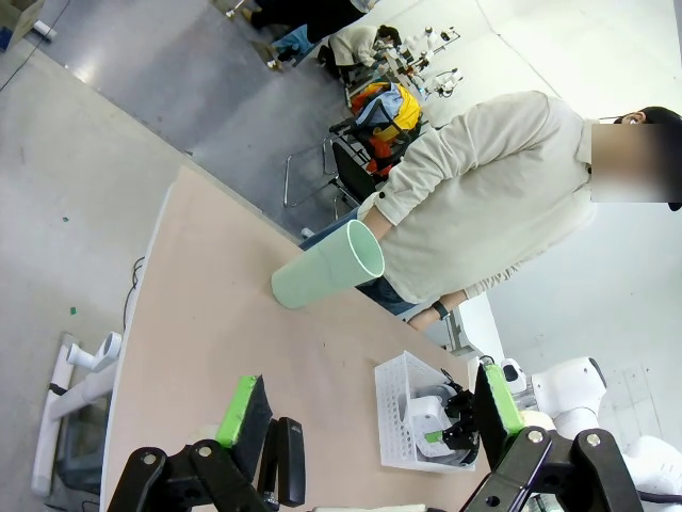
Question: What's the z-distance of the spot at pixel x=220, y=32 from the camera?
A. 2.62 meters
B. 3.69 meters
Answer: A

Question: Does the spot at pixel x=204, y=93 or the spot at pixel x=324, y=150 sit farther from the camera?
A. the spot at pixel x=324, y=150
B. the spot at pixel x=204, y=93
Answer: A

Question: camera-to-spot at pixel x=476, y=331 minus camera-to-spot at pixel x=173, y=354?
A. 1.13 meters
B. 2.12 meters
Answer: A

